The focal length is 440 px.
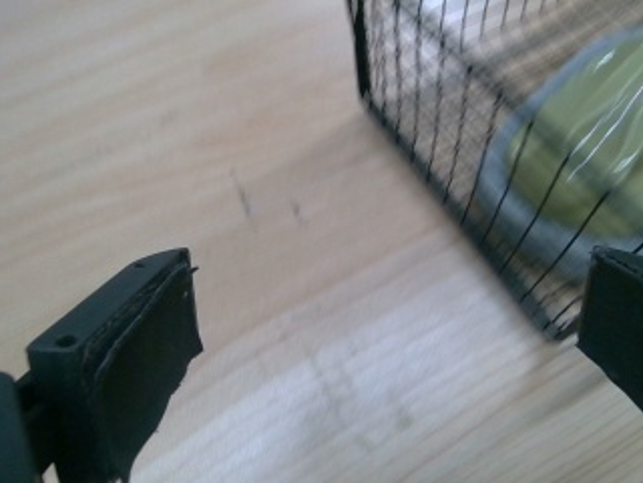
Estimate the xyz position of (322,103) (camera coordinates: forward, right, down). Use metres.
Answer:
(0.236, 0.001, -0.074)

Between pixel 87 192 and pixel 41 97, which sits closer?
pixel 87 192

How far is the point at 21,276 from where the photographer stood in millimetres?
211

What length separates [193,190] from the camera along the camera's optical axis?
22.1cm

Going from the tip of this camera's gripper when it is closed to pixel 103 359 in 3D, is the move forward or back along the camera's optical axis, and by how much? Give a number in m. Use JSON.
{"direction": "back", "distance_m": 0.049}

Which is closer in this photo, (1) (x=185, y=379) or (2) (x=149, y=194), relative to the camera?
(1) (x=185, y=379)

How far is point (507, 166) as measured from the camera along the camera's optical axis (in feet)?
0.557

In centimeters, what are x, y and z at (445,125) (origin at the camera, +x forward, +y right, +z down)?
(21.1, 6.1, -5.7)

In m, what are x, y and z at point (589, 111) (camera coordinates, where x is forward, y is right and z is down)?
(0.152, 0.096, -0.047)

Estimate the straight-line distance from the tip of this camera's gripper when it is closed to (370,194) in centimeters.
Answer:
9.7

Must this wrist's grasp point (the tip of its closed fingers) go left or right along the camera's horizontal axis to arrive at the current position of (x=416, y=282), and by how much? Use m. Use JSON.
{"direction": "right", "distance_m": 0.026}

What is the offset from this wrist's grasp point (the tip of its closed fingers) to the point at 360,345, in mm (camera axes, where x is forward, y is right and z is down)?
(60, 1, 34)

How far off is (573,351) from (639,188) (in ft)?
0.209

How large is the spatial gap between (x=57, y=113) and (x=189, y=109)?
0.084 m

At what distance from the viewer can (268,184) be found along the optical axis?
0.708 ft

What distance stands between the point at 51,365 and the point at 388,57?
22.6 centimetres

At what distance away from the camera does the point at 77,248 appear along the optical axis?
0.214 m

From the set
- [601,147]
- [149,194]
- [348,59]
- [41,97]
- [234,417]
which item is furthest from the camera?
[41,97]

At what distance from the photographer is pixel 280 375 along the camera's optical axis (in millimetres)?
172

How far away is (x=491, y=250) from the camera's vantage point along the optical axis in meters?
0.177

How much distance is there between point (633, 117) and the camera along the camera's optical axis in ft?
0.485

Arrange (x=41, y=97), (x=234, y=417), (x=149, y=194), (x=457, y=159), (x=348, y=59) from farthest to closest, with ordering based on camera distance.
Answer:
(x=41, y=97) → (x=348, y=59) → (x=149, y=194) → (x=457, y=159) → (x=234, y=417)

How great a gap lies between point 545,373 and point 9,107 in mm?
324

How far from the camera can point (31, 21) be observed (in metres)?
0.314

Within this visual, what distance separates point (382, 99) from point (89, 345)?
0.196m

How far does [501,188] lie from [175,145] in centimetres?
16.6
